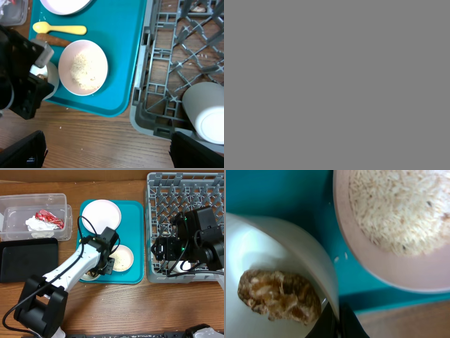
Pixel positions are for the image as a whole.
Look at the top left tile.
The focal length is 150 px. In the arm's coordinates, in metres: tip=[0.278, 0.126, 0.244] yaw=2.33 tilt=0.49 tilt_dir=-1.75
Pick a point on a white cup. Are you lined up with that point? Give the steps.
White cup: at (214, 114)
Spot straight below the gripper: (138, 100)
Offset right in the image ≈ 0.101 m
Offset up in the image ≈ -0.009 m
Image right, in the arm's axes = (cos(yaw), sin(yaw)) = (cos(2.33), sin(2.33)) = (-0.688, 0.725)
Image up, in the arm's axes = (-sin(yaw), cos(yaw)) = (-0.725, -0.688)
Move = offset right × image right + offset up × image up = 0.101 × (-0.688, 0.725) + (-0.009) × (-0.725, -0.688) = (-0.063, 0.079) m
Goal = tip + move = (0.278, 0.126) + (-0.063, 0.079) = (0.215, 0.205) m
Length of the move = √((-0.063)² + 0.079²) = 0.101 m
Lined up (within 0.02 m)? 0.101 ≥ 0.02, so no
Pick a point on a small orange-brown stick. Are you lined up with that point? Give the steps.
Small orange-brown stick: at (53, 41)
Spot straight below the gripper: (138, 100)
Offset right in the image ≈ -0.221 m
Offset up in the image ≈ 0.129 m
Image right, in the arm's axes = (cos(yaw), sin(yaw)) = (cos(2.33), sin(2.33)) = (-0.688, 0.725)
Image up, in the arm's axes = (-sin(yaw), cos(yaw)) = (-0.725, -0.688)
Move = offset right × image right + offset up × image up = -0.221 × (-0.688, 0.725) + 0.129 × (-0.725, -0.688) = (0.059, -0.249) m
Goal = tip + move = (0.278, 0.126) + (0.059, -0.249) = (0.337, -0.123) m
Length of the move = √(0.059² + (-0.249)²) = 0.256 m
Lined up (within 0.02 m)? 0.256 ≥ 0.02, so no
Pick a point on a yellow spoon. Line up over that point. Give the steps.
Yellow spoon: at (60, 28)
Spot straight below the gripper: (138, 100)
Offset right in the image ≈ -0.205 m
Offset up in the image ≈ 0.163 m
Image right, in the arm's axes = (cos(yaw), sin(yaw)) = (cos(2.33), sin(2.33)) = (-0.688, 0.725)
Image up, in the arm's axes = (-sin(yaw), cos(yaw)) = (-0.725, -0.688)
Move = offset right × image right + offset up × image up = -0.205 × (-0.688, 0.725) + 0.163 × (-0.725, -0.688) = (0.023, -0.261) m
Goal = tip + move = (0.278, 0.126) + (0.023, -0.261) = (0.301, -0.135) m
Length of the move = √(0.023² + (-0.261)²) = 0.262 m
Lined up before moving (within 0.02 m)? 0.262 ≥ 0.02, so no
